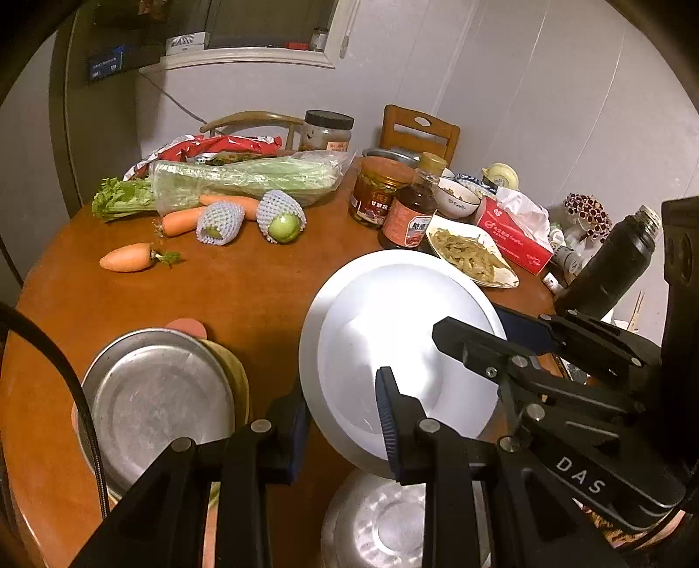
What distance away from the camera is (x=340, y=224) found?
404mm

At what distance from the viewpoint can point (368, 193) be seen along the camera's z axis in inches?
14.90

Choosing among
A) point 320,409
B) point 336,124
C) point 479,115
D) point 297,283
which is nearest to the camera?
point 320,409

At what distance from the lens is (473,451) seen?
0.07 m

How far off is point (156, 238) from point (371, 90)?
1.26 meters

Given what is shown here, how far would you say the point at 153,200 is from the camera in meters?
0.29

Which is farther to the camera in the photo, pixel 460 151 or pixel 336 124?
pixel 460 151

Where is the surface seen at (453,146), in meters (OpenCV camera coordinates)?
(0.529, -0.792, 1.089)

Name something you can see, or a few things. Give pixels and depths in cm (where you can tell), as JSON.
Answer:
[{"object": "black flask", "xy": [611, 262]}, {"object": "brown table", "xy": [244, 288], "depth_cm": 28.1}, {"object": "steel plate", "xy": [157, 402], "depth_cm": 15.9}, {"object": "white plate", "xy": [393, 341], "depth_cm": 15.1}]

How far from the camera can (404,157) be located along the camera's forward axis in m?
0.55

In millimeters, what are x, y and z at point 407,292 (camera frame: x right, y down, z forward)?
(33, -7, 145)

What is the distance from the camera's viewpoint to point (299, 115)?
1.04 metres

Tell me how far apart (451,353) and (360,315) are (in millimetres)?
51

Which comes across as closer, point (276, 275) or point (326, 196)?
point (276, 275)

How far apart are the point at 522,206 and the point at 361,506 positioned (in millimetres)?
555

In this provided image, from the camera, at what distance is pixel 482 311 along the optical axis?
134mm

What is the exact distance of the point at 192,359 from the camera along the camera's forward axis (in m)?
0.18

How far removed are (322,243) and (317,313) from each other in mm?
267
